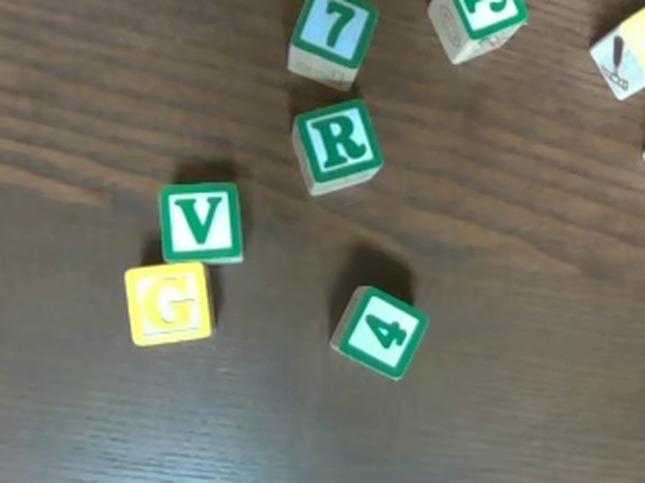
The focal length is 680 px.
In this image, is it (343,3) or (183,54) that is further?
(183,54)

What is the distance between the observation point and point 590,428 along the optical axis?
312 mm

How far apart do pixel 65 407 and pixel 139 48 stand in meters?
0.158

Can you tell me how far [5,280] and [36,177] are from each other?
0.046 m

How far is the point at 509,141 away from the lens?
32.1 centimetres

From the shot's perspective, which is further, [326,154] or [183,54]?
[183,54]

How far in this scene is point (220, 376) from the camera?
29.9 centimetres

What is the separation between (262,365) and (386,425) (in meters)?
0.063

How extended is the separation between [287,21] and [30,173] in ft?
0.427

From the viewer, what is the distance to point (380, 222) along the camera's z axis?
12.27 inches

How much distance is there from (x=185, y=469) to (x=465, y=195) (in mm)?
177

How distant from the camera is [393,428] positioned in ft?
0.995

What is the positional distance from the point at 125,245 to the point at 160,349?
1.86 inches

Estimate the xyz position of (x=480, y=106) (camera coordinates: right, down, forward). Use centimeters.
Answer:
(7.6, -6.4, 32.1)

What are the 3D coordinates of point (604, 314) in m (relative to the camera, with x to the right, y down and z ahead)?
(0.139, 0.035, 0.317)

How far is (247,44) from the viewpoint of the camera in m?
0.314

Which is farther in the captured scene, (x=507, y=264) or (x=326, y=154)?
(x=507, y=264)

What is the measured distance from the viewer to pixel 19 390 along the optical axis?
29.1 cm

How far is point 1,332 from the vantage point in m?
0.293

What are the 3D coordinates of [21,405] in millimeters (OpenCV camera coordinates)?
(-126, 69, 291)

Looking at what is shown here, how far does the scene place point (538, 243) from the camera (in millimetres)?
317
